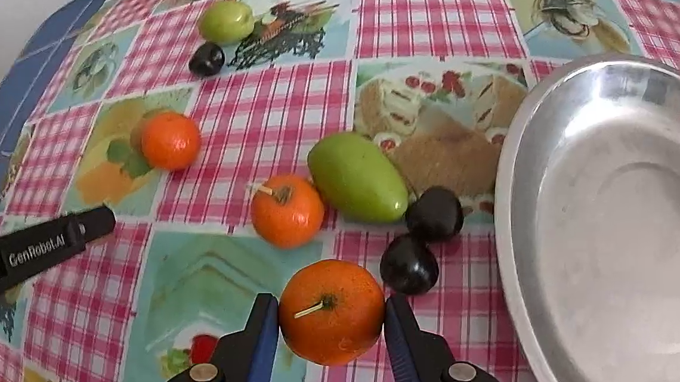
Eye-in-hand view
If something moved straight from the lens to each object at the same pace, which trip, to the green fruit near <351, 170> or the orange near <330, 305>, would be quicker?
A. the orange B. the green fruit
A

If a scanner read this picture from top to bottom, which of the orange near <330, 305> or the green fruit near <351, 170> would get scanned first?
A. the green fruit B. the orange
A

